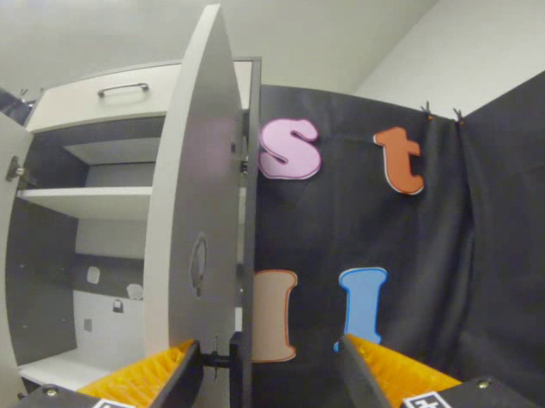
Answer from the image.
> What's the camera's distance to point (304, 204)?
I'd say 80.3 cm.
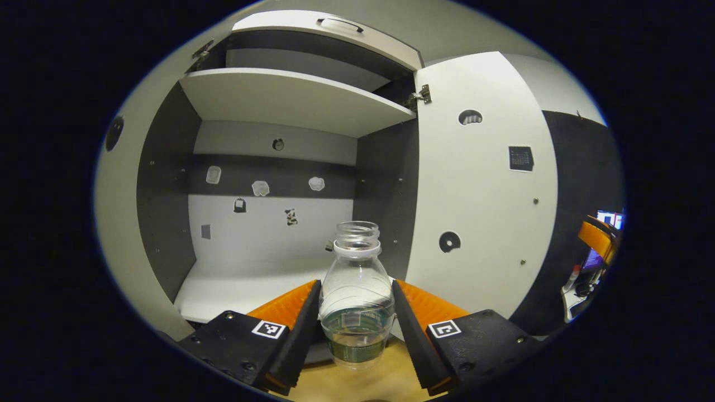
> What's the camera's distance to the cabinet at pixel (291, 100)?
I'd say 28.8 cm.
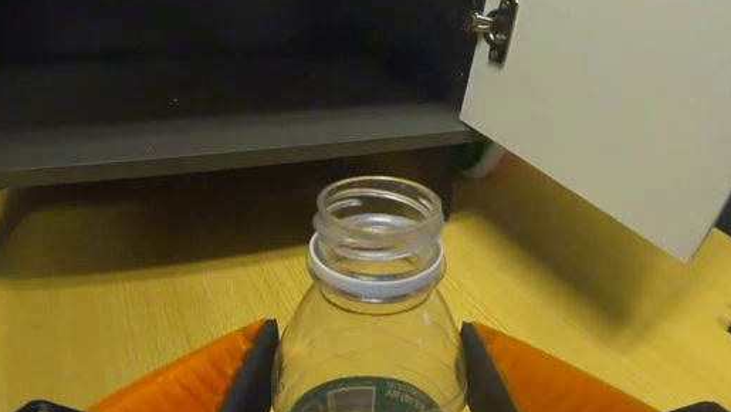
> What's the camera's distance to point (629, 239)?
I'd say 46.6 cm.
